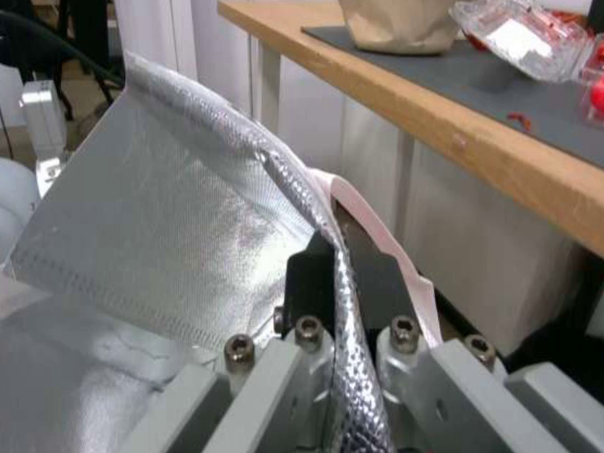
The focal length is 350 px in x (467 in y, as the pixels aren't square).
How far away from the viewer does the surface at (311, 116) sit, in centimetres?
~141.4 cm.
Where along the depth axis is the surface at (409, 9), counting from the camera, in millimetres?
~364 mm.
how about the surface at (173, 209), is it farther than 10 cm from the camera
Yes.
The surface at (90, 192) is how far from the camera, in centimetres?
~17.2 cm.
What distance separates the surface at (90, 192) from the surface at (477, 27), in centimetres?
~29.9 cm.
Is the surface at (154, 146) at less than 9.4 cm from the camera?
No.
